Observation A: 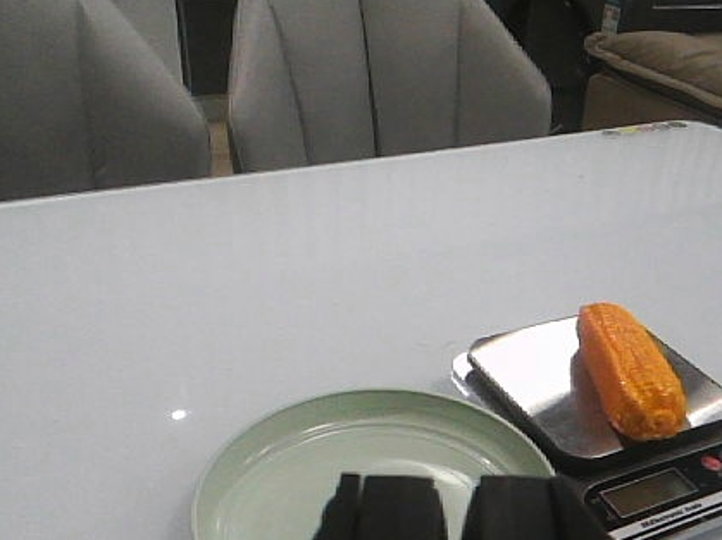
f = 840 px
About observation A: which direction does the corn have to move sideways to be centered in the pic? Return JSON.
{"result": "left"}
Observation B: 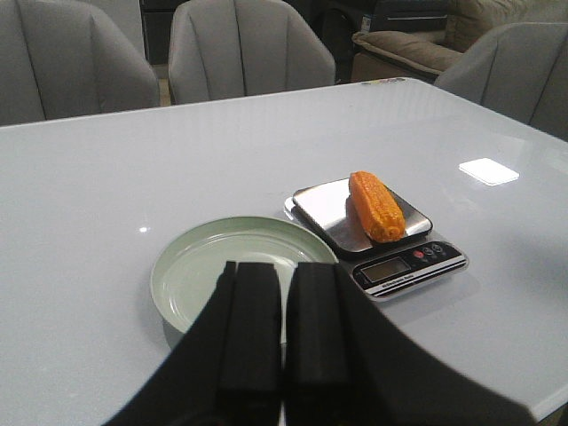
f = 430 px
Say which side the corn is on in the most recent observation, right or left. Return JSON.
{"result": "right"}
